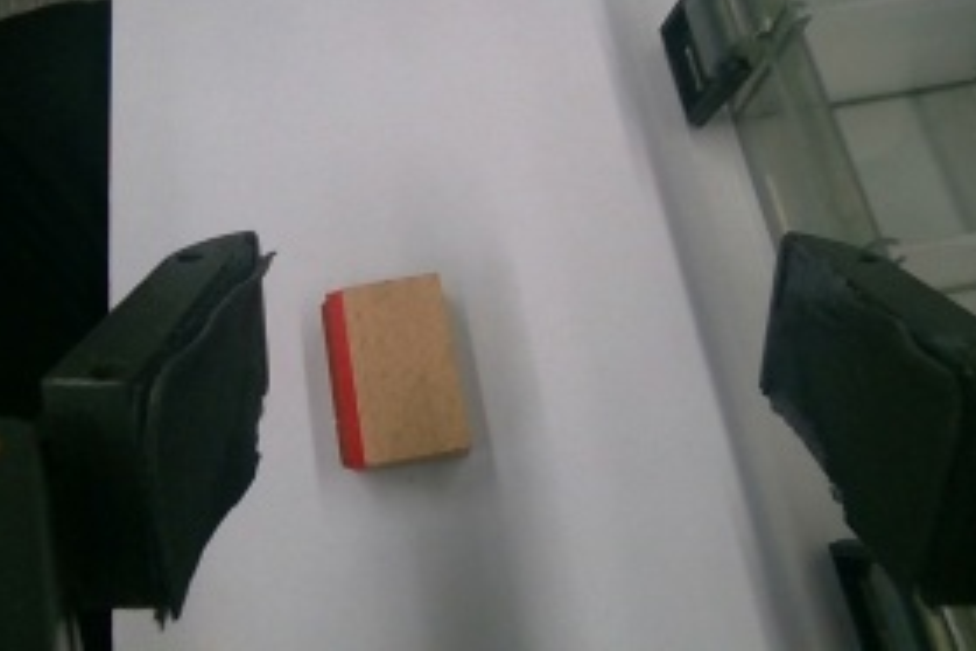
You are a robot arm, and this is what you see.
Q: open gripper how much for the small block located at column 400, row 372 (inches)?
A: 1.0 inches.
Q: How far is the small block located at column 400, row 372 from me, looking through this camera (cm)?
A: 14.7 centimetres.
